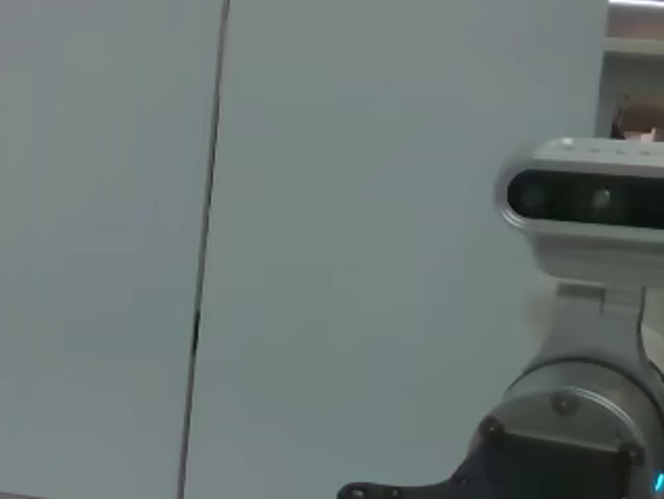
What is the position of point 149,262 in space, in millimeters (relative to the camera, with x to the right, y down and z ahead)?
(-181, 12, 1255)

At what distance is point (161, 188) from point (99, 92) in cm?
11.4

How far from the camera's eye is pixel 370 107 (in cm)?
122.0

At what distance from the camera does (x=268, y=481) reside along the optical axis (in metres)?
1.261

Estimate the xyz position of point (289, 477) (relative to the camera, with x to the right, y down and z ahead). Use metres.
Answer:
(-0.042, 0.227, 1.258)

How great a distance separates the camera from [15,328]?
128.4 centimetres

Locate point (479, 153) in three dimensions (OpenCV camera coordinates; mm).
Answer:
(135, -89, 1214)

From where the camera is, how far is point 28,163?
1.264 metres

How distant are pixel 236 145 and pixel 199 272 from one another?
130mm

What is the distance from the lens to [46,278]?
127.3 cm

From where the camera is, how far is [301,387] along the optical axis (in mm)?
1247

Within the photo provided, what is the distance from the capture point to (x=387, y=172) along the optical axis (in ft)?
4.011

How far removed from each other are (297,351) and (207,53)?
303 mm

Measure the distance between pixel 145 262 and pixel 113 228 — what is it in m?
0.046

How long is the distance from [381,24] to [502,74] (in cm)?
12.1

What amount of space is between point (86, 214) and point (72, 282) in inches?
2.85

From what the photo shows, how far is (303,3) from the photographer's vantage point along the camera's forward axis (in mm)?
1220

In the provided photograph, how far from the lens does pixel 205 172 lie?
124.2 centimetres
